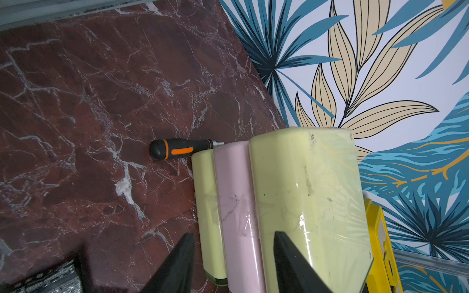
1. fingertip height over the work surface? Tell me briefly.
The drop is 8.9 inches.
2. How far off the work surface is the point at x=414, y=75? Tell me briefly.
Its height is 12.4 inches.
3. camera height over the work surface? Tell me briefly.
The camera is at 12.0 inches.
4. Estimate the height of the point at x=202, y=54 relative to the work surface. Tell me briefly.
Its height is 0.0 inches.
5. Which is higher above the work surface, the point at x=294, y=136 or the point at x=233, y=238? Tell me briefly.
The point at x=294, y=136 is higher.
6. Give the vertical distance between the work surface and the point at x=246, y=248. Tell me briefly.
Its height is 5.6 inches.
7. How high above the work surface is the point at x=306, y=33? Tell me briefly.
Its height is 6.4 inches.
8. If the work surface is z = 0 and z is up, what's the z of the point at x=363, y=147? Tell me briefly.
Its height is 7.2 inches.
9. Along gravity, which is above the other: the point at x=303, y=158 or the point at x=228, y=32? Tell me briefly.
The point at x=303, y=158 is higher.
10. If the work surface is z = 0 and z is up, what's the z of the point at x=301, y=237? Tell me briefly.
It's 8.6 inches up.
